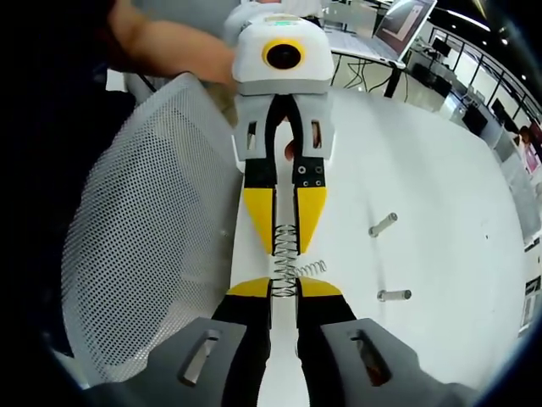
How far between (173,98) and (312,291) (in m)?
0.24

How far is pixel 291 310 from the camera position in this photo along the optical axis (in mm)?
183

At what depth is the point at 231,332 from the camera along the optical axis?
1.97 inches

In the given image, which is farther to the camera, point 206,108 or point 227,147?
point 227,147

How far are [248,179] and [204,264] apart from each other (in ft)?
0.53

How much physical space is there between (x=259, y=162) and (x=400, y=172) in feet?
0.97

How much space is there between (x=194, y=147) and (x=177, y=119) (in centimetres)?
4.7

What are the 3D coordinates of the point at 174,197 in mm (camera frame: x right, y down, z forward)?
(-124, -3, 188)

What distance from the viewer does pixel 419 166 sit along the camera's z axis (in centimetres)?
29.6

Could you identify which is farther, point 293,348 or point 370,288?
point 370,288

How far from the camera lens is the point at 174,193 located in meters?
0.19

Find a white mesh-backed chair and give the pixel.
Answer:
(144, 230)

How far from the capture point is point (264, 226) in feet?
0.39

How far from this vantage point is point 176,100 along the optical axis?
17.0 cm

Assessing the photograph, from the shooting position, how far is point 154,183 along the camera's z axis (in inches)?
6.42

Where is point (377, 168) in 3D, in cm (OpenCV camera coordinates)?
(18.0, -5.9, 28.7)

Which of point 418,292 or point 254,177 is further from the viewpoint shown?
point 418,292

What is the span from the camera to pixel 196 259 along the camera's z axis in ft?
0.69
